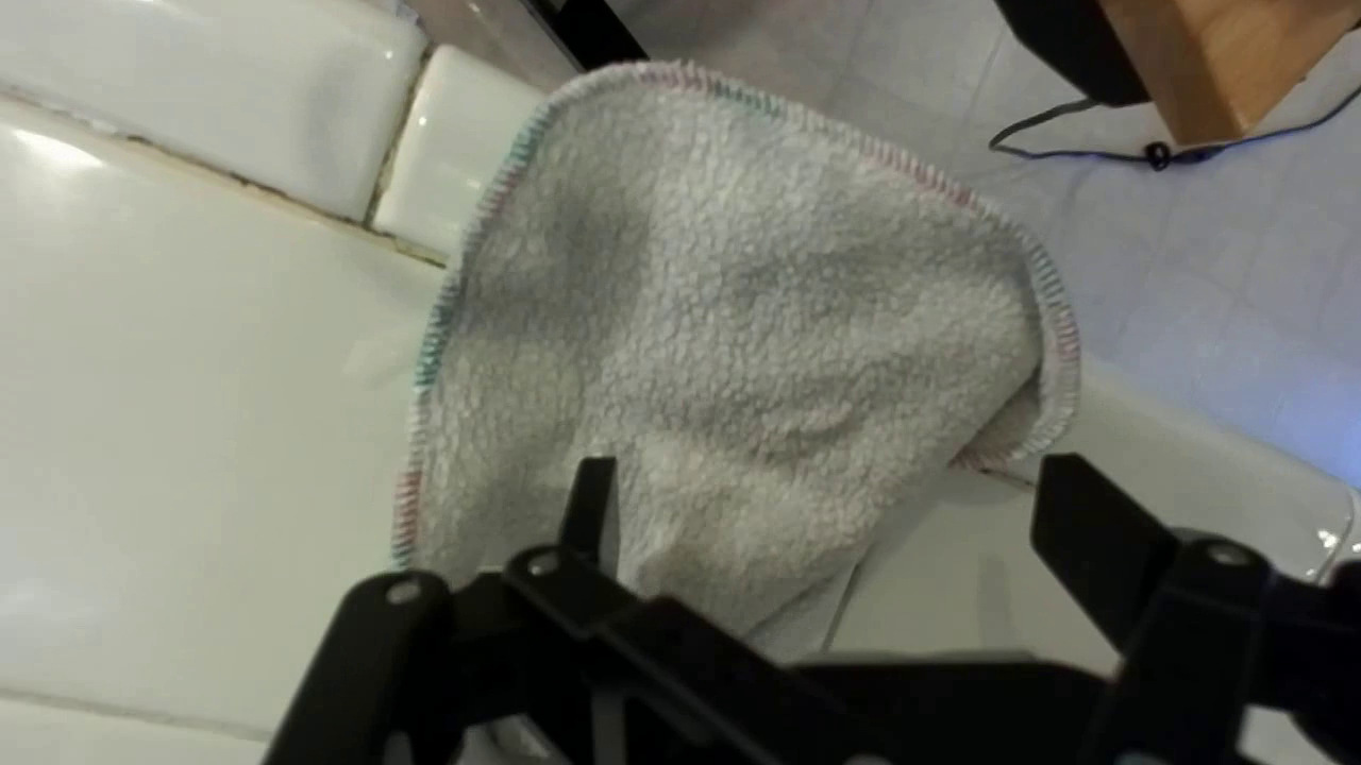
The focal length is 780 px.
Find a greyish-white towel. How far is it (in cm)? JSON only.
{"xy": [735, 309], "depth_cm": 16.8}
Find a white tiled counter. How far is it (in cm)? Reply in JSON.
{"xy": [201, 446], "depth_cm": 15.5}
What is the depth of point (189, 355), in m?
0.152
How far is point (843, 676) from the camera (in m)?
0.093
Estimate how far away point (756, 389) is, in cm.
17.2
